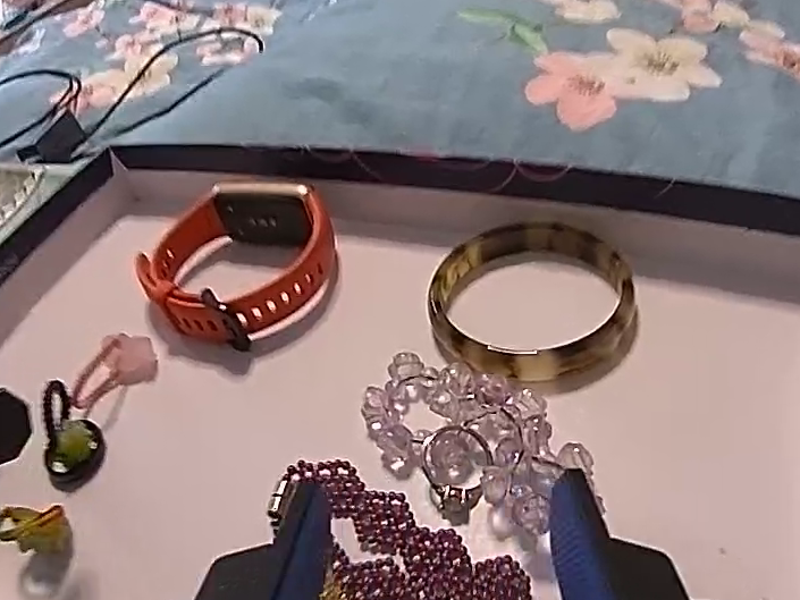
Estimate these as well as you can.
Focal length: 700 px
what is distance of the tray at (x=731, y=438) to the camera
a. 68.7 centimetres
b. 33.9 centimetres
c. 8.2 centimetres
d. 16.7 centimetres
d
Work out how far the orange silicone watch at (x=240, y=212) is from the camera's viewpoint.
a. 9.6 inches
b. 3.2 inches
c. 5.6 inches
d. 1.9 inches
a
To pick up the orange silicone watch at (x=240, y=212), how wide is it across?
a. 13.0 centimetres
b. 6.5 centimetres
b
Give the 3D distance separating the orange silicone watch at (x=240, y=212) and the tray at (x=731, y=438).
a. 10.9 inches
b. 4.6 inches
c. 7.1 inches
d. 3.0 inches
c
